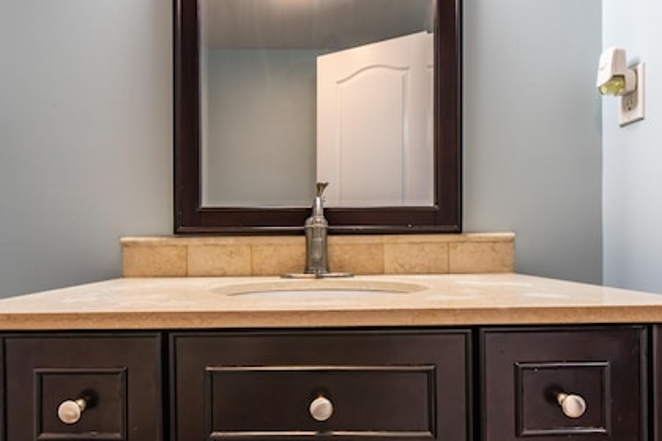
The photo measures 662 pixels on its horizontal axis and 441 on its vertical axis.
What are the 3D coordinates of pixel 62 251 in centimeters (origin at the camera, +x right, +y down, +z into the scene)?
(-62, 7, 118)

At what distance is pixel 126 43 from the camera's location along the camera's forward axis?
1190 mm

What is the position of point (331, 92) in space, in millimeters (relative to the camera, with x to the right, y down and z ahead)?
(2, -285, 1157)

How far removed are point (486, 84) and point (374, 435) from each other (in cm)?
86

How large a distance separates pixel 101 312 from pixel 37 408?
143 millimetres

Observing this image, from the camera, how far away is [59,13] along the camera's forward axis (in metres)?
1.19

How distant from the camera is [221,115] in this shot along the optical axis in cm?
117

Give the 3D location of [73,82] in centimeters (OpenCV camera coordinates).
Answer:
(-59, -31, 119)

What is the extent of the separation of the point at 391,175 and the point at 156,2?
26.2 inches

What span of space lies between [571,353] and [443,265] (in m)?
0.54

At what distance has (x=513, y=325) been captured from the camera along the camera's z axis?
2.05 feet

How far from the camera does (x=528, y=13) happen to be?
120 cm

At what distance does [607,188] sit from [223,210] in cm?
87

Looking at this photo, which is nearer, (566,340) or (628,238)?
(566,340)

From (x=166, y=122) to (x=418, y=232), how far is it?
0.63 m

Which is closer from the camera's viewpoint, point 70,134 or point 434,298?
point 434,298

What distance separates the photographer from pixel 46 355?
0.62 m

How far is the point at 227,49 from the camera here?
46.2 inches

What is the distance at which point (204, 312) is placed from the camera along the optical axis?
24.2 inches

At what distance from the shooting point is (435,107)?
1.17m
